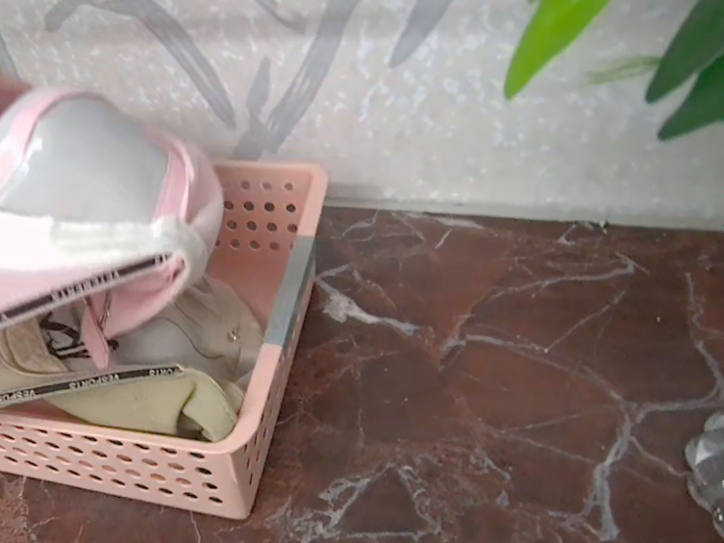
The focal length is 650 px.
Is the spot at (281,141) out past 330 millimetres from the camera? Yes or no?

yes

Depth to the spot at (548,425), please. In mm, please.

394

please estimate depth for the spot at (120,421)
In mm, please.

297

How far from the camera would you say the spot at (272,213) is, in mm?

457

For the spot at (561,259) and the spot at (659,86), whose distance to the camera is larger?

spot at (561,259)

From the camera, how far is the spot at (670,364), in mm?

423

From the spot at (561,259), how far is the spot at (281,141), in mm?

229

